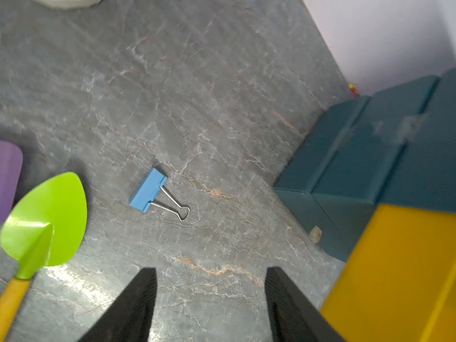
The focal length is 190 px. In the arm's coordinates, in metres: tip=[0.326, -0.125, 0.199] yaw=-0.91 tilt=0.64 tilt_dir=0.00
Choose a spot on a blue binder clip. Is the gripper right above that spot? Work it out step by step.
Blue binder clip: at (153, 183)
Where the gripper would land: (153, 211)
Gap right in the image ≈ -0.002 m
Gap up in the image ≈ 0.036 m
Image right, in the arm's axes = (cos(yaw), sin(yaw)) = (cos(-0.91), sin(-0.91)) = (0.614, -0.790)
Image up, in the arm's axes = (-sin(yaw), cos(yaw)) = (0.790, 0.614)
Move = gap right * image right + gap up * image up = -0.002 * (0.614, -0.790) + 0.036 * (0.790, 0.614) = (0.027, 0.024) m
New position = tip + move = (0.326, -0.125) + (0.027, 0.024) = (0.353, -0.101) m
Distance to move = sqrt(0.027^2 + 0.024^2) = 0.036 m
Lined up (within 0.02 m)? 0.036 >= 0.02, so no
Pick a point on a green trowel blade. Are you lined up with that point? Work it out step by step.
Green trowel blade: at (44, 225)
Where the gripper would land: (153, 211)
Gap right in the image ≈ -0.116 m
Gap up in the image ≈ -0.004 m
Image right, in the arm's axes = (cos(yaw), sin(yaw)) = (cos(-0.91), sin(-0.91)) = (0.614, -0.790)
Image up, in the arm's axes = (-sin(yaw), cos(yaw)) = (0.790, 0.614)
Move = gap right * image right + gap up * image up = -0.116 * (0.614, -0.790) + (-0.004) * (0.790, 0.614) = (-0.074, 0.089) m
New position = tip + move = (0.326, -0.125) + (-0.074, 0.089) = (0.252, -0.036) m
Distance to move = sqrt((-0.074)^2 + 0.089^2) = 0.116 m
Lined up (within 0.02 m)? 0.116 >= 0.02, so no
